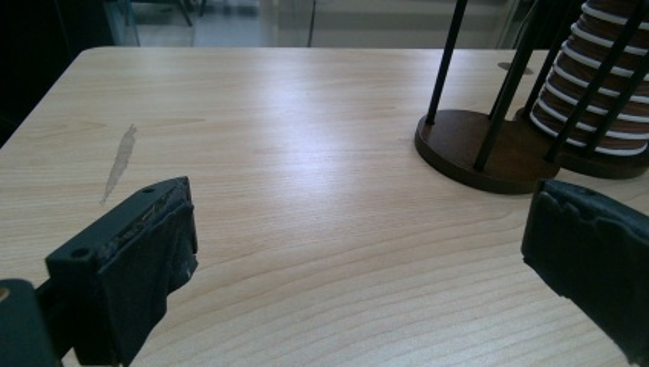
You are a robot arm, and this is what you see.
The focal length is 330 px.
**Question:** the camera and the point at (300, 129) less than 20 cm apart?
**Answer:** No

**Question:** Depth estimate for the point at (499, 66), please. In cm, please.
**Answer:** ~47.1 cm

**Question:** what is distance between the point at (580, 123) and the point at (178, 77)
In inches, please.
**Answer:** ~14.2 in

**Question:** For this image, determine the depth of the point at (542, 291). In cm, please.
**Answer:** ~16.5 cm

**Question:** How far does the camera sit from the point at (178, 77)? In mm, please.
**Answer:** ~338 mm

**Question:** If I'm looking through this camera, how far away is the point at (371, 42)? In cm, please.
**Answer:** ~157.6 cm

